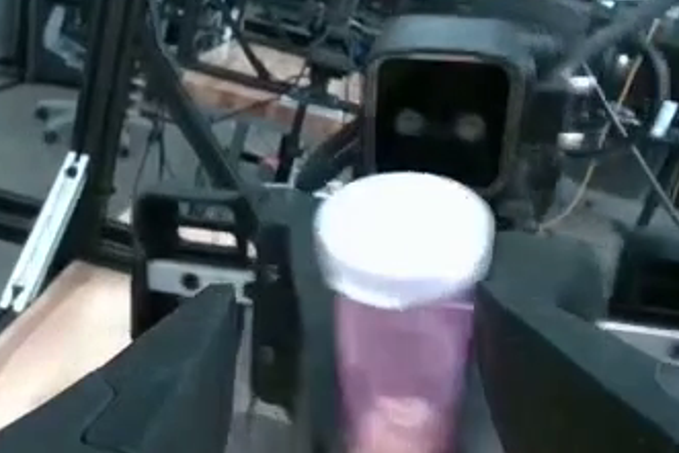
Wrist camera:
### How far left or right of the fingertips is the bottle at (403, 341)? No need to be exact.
6 mm to the right

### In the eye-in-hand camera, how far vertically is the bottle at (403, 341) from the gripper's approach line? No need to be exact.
7 mm down

